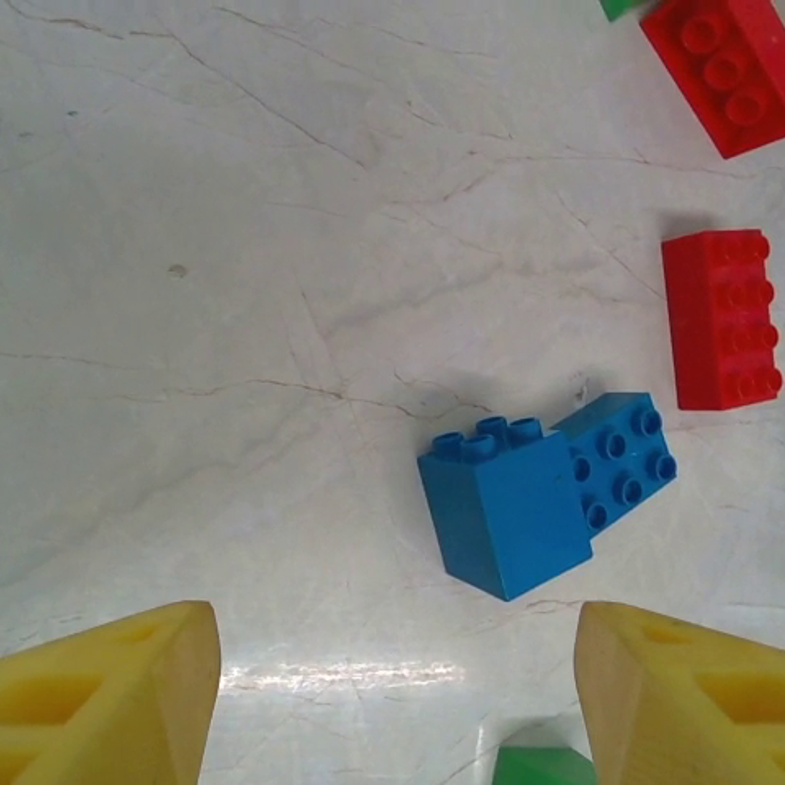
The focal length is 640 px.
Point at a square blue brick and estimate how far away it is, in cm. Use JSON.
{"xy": [497, 486], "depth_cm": 16.8}
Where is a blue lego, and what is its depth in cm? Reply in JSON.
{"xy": [619, 448], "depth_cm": 20.1}
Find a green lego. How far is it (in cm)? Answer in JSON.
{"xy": [545, 759], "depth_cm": 20.3}
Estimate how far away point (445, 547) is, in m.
0.19
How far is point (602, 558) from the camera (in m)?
0.23
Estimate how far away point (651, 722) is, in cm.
6.8
